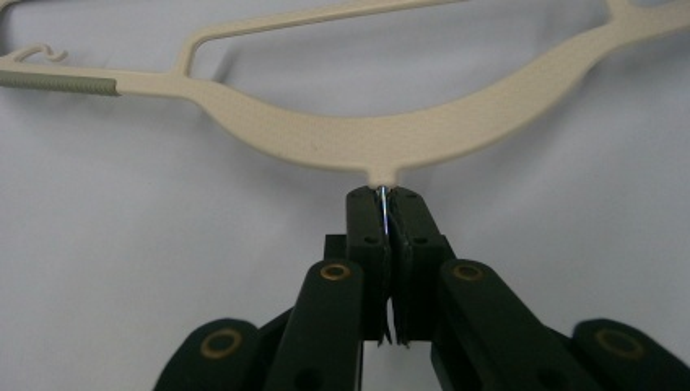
[request] How far off is the surface at (624, 316) from whoever took this picture? Answer in a sentence.
[reply] It's roughly 10.7 centimeters from the lens.
[request] How far is the surface at (407, 365) away from the surface at (15, 186)? Tell me briefly.
[reply] Somewhere around 18.9 centimeters.
[request] Find the distance between the surface at (523, 294) and the camera. Tell me briefly.
[reply] Approximately 11.4 centimeters.
[request] Compute the depth of the surface at (15, 186) in camera coordinates. Answer in a sentence.
[reply] I'd estimate 16.2 centimeters.
[request] distance from the surface at (624, 316) to the surface at (523, 294)? Tell me briefly.
[reply] ~2.9 centimeters
[request] Check whether the surface at (46, 284) lies at a greater depth than the surface at (407, 365). Return a boolean.
[reply] true
[request] What's the range from the camera to the surface at (526, 276)? Answer in a sentence.
[reply] I'd estimate 11.5 centimeters.
